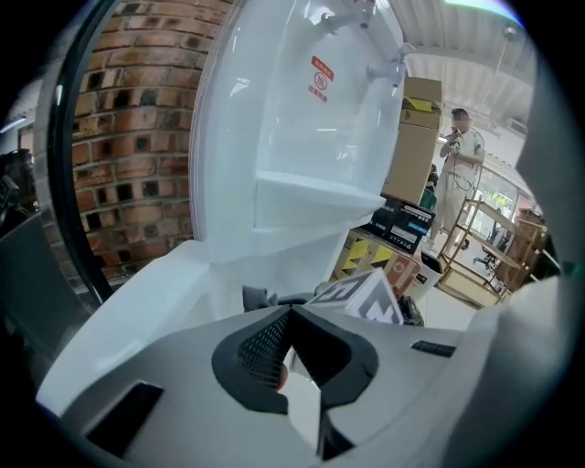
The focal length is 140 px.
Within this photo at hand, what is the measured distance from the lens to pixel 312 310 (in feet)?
0.299

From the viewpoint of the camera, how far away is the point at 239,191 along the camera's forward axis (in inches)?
2.85

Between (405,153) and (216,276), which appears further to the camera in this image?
(405,153)

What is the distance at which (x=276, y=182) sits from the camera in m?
0.077

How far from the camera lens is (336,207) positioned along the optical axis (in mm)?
97

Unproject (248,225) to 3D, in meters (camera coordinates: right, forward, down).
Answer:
(-0.028, 0.085, -0.004)

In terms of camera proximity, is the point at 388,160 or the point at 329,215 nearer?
the point at 329,215

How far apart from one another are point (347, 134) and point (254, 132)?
0.474 feet

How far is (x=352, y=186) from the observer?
0.208 m

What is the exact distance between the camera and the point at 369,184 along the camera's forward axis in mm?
226

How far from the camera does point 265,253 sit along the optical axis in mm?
100

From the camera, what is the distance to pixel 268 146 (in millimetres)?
97

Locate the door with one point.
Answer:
(120, 312)

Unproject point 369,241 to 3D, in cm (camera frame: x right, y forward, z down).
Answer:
(26.0, 42.9, 3.3)

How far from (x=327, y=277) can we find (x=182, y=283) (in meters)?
0.354

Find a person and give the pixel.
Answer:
(462, 147)

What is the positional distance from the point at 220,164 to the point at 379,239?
1.710ft

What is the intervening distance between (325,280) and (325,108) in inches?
14.61
